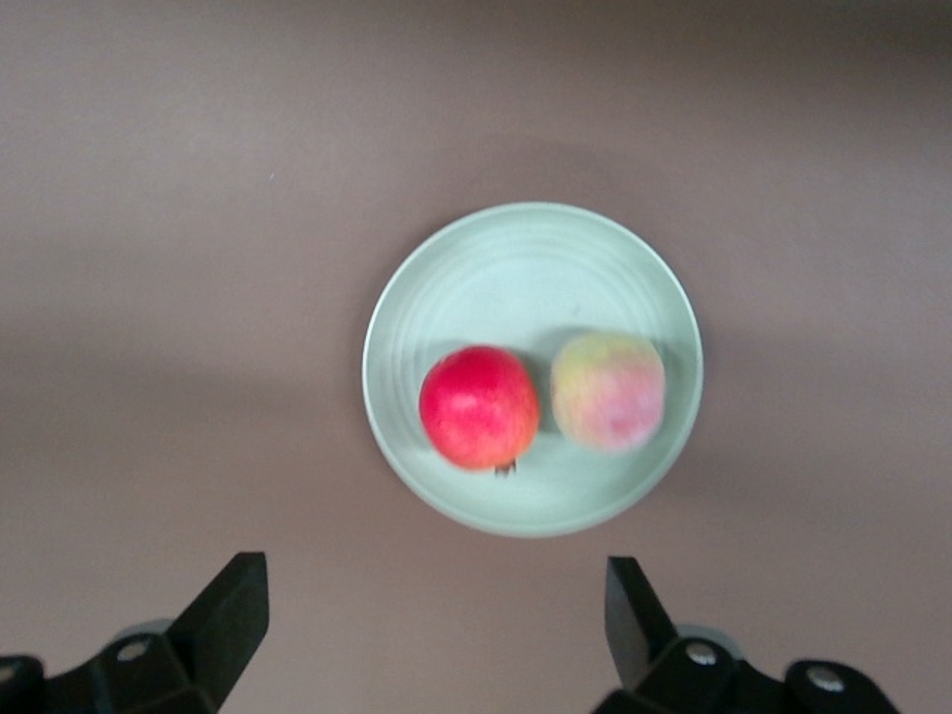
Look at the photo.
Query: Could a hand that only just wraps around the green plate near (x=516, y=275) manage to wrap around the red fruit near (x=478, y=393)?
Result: yes
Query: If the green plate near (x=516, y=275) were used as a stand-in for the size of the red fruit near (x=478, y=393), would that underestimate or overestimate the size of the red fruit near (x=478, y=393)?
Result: overestimate
